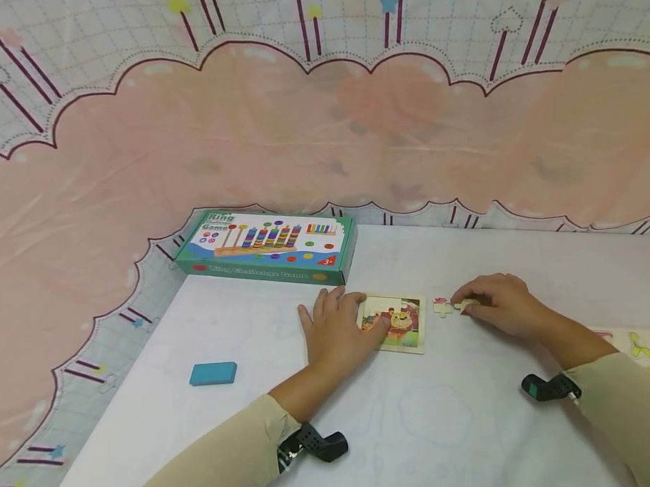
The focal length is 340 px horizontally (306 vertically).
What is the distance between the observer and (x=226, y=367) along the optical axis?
0.518m

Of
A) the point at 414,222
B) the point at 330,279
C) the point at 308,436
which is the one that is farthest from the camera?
the point at 414,222

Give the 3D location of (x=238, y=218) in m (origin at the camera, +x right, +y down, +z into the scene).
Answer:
(-0.168, -0.054, 0.695)

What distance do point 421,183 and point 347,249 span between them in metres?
0.184

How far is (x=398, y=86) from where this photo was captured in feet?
1.463

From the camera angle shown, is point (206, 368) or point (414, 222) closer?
point (206, 368)

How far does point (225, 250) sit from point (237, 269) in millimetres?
44

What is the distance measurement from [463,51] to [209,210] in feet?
1.812

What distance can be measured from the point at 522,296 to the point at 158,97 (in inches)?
24.04

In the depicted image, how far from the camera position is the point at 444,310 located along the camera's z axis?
53.9cm

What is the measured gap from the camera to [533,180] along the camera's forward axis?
1.752ft

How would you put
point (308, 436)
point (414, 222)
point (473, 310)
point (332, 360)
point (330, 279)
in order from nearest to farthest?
point (308, 436) < point (332, 360) < point (473, 310) < point (330, 279) < point (414, 222)

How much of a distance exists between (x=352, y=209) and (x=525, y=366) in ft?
1.378

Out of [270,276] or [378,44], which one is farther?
[270,276]

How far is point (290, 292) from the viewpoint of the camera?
0.614 metres

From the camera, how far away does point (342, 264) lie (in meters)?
0.597

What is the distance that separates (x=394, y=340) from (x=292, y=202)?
0.355 metres

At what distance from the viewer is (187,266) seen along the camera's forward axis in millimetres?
658

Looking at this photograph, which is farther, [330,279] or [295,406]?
[330,279]

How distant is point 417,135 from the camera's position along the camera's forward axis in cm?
50.0

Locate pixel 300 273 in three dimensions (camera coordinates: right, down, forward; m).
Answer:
(-0.042, 0.058, 0.603)

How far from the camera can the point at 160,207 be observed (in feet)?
2.066

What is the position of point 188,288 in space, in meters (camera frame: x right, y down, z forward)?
(-0.249, 0.092, 0.664)
